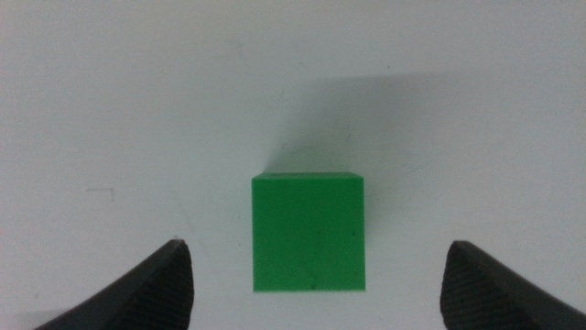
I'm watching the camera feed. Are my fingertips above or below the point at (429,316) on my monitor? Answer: Above.
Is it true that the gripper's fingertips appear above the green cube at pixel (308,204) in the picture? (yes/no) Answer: No.
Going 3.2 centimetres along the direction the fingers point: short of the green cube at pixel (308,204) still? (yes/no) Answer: Yes.
